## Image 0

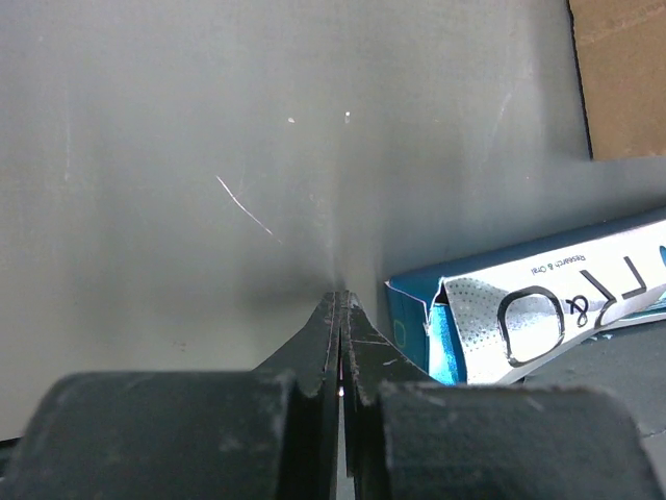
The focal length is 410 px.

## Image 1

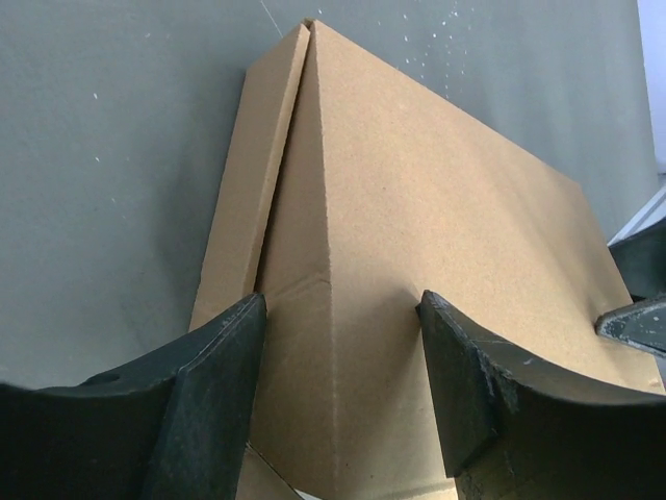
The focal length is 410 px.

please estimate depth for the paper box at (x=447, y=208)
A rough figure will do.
7 inches
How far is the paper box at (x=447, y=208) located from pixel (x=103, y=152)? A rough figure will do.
6 inches
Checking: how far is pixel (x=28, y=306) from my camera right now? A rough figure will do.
7 inches
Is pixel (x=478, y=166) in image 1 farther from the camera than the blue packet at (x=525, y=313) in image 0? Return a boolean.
true
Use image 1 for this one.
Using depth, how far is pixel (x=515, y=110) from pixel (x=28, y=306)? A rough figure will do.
15 inches
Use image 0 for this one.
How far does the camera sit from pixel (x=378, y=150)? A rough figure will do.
6 inches
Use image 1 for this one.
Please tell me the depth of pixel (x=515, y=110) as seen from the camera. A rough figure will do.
14 inches
